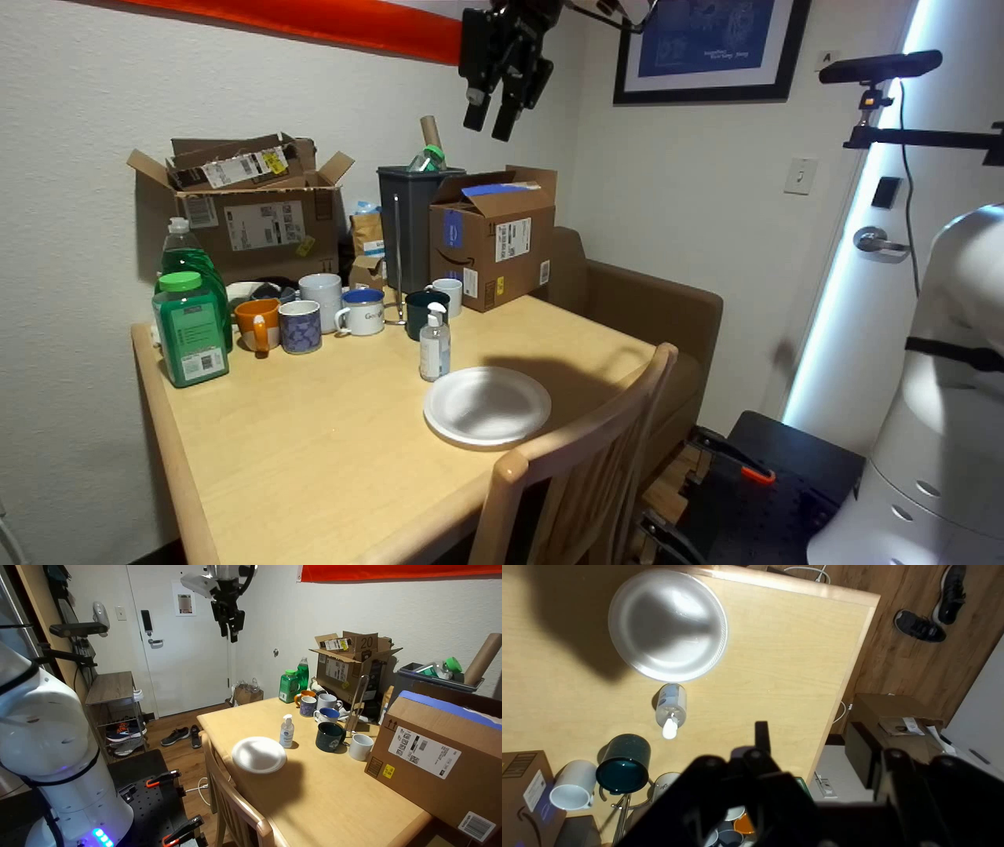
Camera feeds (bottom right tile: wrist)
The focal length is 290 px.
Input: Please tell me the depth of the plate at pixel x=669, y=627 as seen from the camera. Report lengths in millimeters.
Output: 564 mm.
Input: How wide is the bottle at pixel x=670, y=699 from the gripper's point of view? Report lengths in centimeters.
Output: The bottle at pixel x=670, y=699: about 5.5 cm.
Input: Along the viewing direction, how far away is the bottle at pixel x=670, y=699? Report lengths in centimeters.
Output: Maybe 55.9 cm.
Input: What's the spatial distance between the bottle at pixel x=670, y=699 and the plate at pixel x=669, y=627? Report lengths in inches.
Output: My estimate is 5.6 in.
